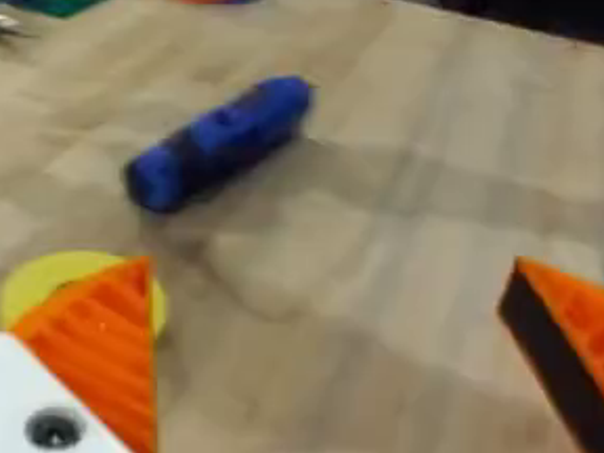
When point (273, 68) and point (282, 420) are compared by camera distance, the farther is point (273, 68).
Seen from the camera, of point (349, 175) and point (475, 309) the further one is point (349, 175).
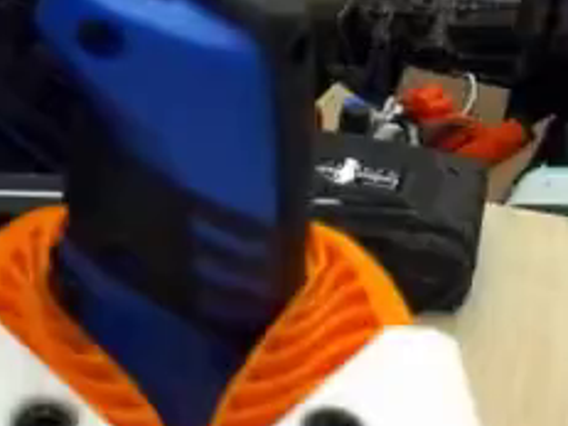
When point (473, 148) and point (357, 55) are compared by camera distance, the farther is point (357, 55).
Seen from the camera, of point (426, 274) and point (25, 116) the further one is point (25, 116).
